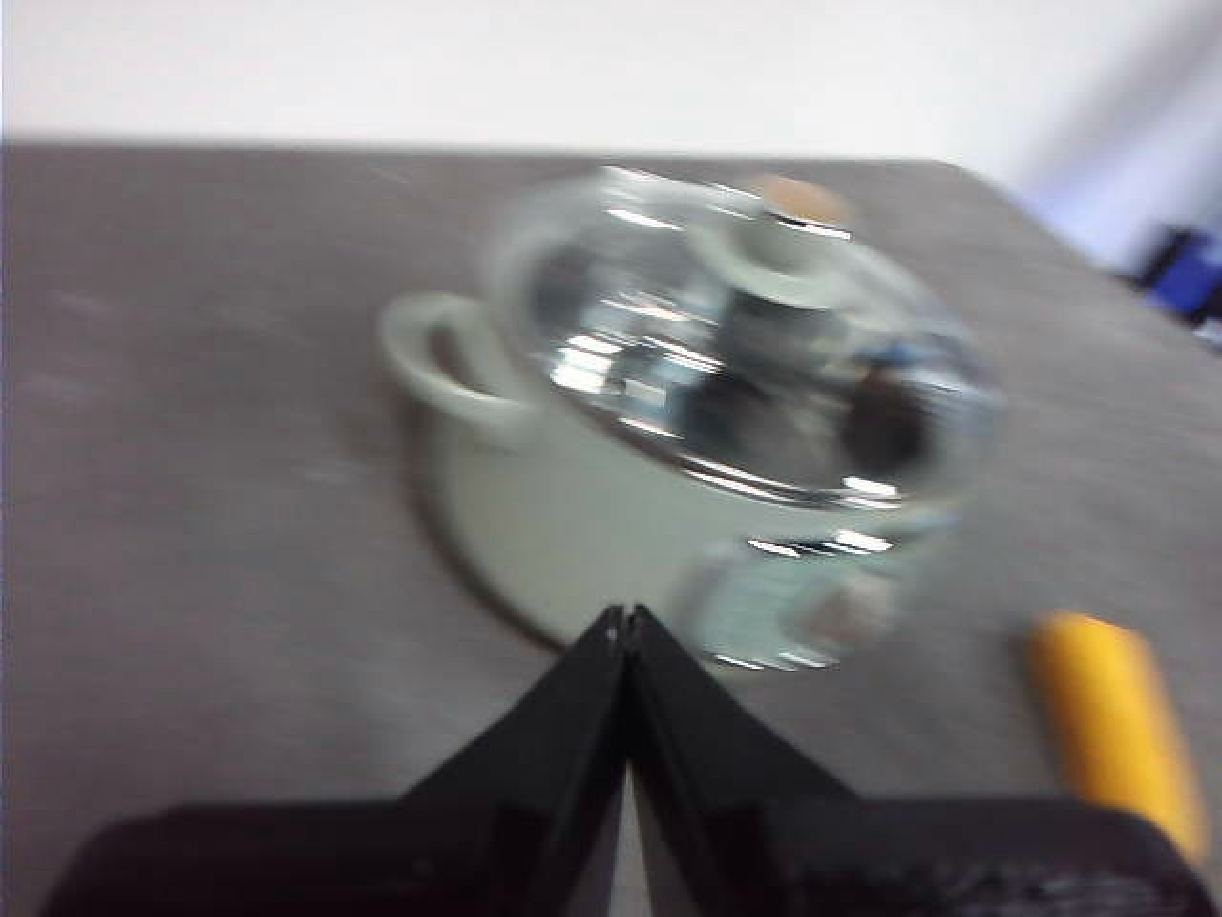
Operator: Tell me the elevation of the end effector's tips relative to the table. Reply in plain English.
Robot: The fingertips are 8.8 inches off the table.
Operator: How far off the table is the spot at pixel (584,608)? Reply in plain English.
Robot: Measured up from the table, the spot at pixel (584,608) is at 2.2 inches.
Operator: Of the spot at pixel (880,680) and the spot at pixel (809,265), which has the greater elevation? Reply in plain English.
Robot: Of the spot at pixel (880,680) and the spot at pixel (809,265), the spot at pixel (809,265) is higher.
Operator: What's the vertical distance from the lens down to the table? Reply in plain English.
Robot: The lens's height over the table is 12.9 inches.
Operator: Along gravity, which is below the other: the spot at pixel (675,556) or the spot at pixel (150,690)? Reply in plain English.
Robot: The one that's lower is the spot at pixel (150,690).
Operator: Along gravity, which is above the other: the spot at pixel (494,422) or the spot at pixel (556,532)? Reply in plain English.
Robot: The one that's higher is the spot at pixel (494,422).
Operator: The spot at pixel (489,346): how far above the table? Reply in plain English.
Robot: Measured up from the table, the spot at pixel (489,346) is at 5.1 inches.
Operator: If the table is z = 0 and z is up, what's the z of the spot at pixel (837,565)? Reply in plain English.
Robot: Relative to the table, the height of the spot at pixel (837,565) is 4.4 inches.
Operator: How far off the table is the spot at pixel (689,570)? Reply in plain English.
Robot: Measured up from the table, the spot at pixel (689,570) is at 3.8 inches.
